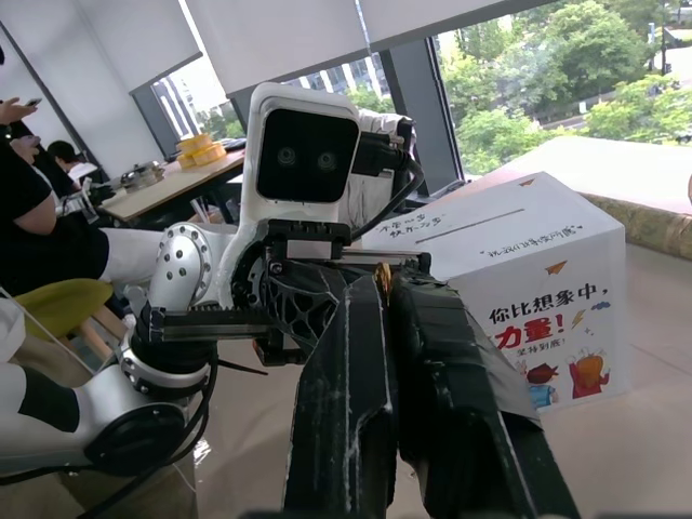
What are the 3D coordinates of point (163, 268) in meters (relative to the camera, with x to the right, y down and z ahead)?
(-0.126, 0.008, 0.298)

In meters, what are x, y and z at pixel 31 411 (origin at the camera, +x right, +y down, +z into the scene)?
(-0.198, 0.098, 0.266)

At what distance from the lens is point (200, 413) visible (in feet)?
1.111

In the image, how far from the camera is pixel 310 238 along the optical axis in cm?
18.7

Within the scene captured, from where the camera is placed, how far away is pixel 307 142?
0.180 meters

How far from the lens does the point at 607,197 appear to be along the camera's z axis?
0.495m

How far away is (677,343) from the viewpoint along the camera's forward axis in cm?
34.1

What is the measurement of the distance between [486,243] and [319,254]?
170 mm

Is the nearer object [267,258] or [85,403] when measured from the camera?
[267,258]

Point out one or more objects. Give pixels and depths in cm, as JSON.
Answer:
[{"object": "white box", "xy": [542, 270], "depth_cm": 28.8}]

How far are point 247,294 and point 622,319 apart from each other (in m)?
0.264

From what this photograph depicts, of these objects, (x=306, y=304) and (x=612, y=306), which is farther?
(x=612, y=306)

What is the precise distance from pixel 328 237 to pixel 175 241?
0.485ft

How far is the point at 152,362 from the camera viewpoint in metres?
0.308

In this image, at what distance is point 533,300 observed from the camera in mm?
298

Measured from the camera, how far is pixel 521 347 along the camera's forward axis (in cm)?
31.5

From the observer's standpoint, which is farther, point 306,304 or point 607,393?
point 607,393

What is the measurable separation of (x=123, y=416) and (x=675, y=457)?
371 millimetres
